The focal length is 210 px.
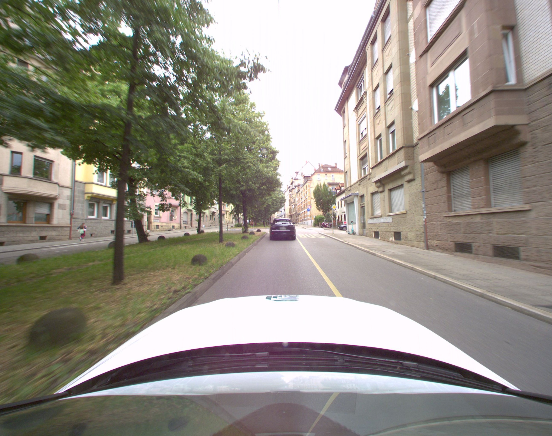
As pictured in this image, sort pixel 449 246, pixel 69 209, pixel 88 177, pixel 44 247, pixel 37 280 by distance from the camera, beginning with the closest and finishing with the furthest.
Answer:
pixel 37 280
pixel 449 246
pixel 44 247
pixel 69 209
pixel 88 177

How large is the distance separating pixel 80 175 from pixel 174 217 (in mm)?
16725

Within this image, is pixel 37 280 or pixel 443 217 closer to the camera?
pixel 37 280

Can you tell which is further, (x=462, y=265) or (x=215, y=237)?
(x=215, y=237)

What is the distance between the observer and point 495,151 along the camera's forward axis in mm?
6381

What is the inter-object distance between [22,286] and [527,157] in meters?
12.1

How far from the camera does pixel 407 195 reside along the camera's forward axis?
11.0m

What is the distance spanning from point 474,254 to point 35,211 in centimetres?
2628

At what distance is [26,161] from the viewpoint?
16.8 meters

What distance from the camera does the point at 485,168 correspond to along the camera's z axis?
673 centimetres

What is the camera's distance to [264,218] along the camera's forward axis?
3839 centimetres

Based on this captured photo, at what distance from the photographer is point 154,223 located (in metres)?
29.3

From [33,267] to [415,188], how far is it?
14.6 meters

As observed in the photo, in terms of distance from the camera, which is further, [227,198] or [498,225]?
[227,198]

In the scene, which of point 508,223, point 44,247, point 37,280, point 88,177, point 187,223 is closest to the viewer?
point 37,280

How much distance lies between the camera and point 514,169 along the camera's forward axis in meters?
6.01

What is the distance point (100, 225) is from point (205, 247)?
18.5 meters

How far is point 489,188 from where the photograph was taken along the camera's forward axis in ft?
22.0

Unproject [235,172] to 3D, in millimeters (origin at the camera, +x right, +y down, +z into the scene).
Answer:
(-2922, -2886, 13741)

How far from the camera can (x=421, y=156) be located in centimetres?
844

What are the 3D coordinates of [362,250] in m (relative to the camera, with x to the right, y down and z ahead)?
(4.15, 1.69, 10.35)

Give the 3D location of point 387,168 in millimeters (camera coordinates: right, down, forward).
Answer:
(6207, -2740, 11949)

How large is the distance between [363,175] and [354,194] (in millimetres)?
1692
